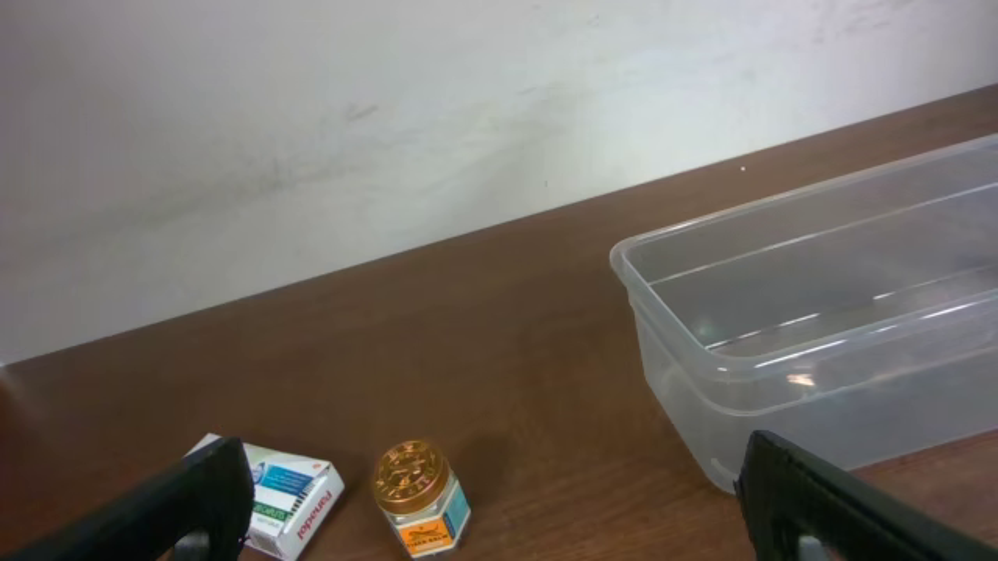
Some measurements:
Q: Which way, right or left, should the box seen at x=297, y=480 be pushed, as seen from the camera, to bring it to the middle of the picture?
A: right
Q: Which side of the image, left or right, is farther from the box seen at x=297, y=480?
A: right
